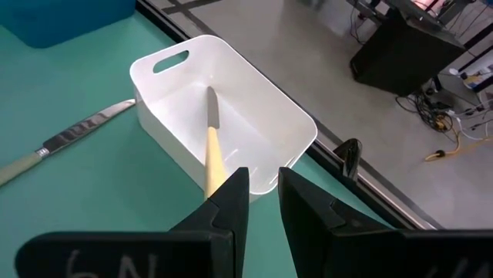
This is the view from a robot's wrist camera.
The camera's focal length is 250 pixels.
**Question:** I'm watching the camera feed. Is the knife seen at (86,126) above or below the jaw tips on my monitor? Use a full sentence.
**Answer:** The knife seen at (86,126) appears above the jaw tips in the photo.

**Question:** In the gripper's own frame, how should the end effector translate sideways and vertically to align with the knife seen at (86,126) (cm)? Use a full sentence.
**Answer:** It's 19.2 centimeters left and 3.1 centimeters down in the gripper's frame.

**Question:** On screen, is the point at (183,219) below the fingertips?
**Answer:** Yes.

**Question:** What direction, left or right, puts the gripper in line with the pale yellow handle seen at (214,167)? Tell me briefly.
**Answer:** Pretty sure it's left.

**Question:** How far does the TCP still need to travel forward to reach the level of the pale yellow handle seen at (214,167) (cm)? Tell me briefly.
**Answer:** 12.0 centimeters forward.

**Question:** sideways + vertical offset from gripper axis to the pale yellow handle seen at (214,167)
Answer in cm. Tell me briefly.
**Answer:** Move the gripper 3.9 centimeters left and 5.3 centimeters down.

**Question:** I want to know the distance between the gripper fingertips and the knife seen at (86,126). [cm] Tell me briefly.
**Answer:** About 26.4 centimeters straight-line.

